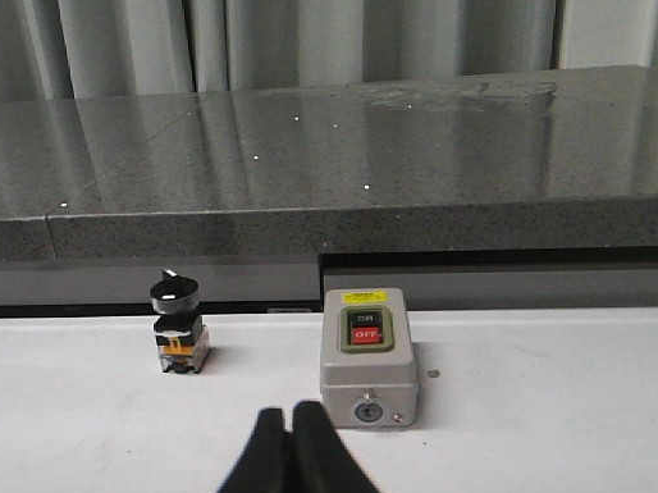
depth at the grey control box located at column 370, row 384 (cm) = 37.9
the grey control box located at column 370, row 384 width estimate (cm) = 5.5
